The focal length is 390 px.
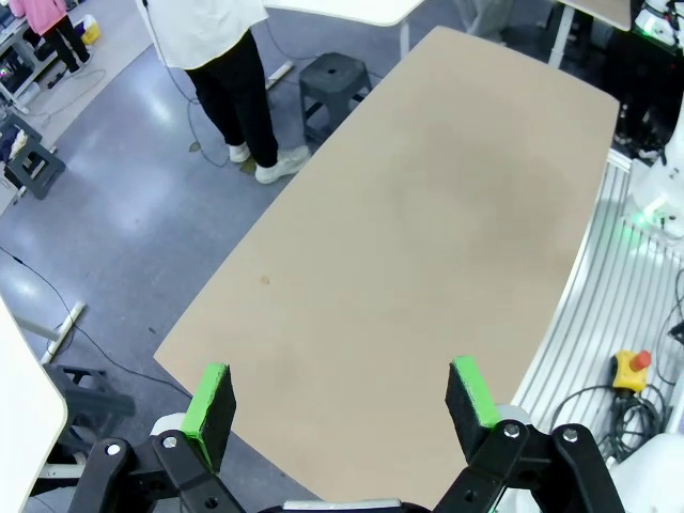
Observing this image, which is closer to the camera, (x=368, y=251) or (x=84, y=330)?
(x=368, y=251)

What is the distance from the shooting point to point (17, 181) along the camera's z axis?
2.324 meters

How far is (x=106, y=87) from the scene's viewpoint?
272.5 centimetres

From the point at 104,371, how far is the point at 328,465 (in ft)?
5.199

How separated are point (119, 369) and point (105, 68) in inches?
115.87

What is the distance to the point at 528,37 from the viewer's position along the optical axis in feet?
7.300

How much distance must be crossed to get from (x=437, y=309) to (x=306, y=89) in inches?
54.95

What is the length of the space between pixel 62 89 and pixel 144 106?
63.95 inches

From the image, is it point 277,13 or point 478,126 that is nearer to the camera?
point 478,126

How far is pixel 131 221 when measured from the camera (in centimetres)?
199.5

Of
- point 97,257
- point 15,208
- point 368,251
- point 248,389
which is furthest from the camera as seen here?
point 15,208

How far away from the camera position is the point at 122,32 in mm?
3219

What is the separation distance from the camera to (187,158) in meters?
2.126

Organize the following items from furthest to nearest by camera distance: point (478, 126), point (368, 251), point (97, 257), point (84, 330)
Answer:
point (97, 257) > point (84, 330) > point (478, 126) > point (368, 251)

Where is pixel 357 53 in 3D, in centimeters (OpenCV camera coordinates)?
(11.2, -139.2, 232.3)

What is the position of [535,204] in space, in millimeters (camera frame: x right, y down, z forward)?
(404, -122, 728)

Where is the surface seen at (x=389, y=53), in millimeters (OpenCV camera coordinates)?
(322, -1378, 2287)

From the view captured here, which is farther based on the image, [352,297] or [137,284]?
[137,284]

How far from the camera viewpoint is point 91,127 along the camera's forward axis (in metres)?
2.496

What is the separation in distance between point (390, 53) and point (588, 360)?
88.59 inches

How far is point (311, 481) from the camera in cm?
57.0

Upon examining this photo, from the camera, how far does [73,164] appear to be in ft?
7.681

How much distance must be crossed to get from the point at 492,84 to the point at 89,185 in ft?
8.104
